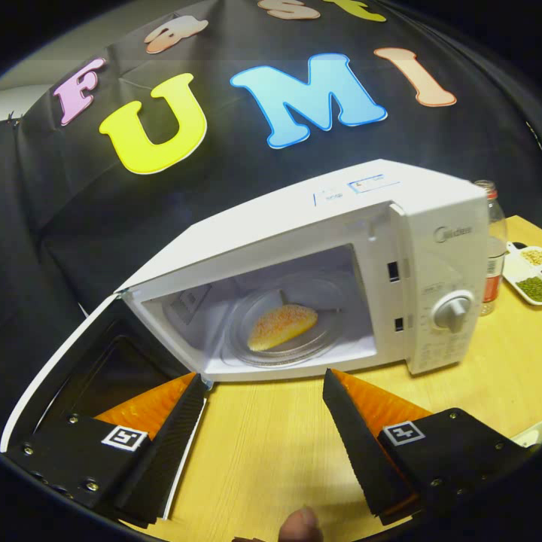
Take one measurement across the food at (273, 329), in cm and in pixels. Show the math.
Real size ≈ 12.3 cm
Opposite edges: (247, 344), (310, 308)
Size in the image = √((310 − 247)² + (344 − 308)²) = 73 px
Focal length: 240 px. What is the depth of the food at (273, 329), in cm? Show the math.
Distance from the camera = focal length × real size ÷ size in the image = 240 × 12.3 ÷ 73 = 40.4 cm
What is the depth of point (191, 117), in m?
0.467
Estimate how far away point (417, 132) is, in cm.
43.4
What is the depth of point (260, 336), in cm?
38.7
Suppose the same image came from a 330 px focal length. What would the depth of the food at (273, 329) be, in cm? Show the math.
Distance from the camera = focal length × real size ÷ size in the image = 330 × 12.3 ÷ 73 = 55.6 cm
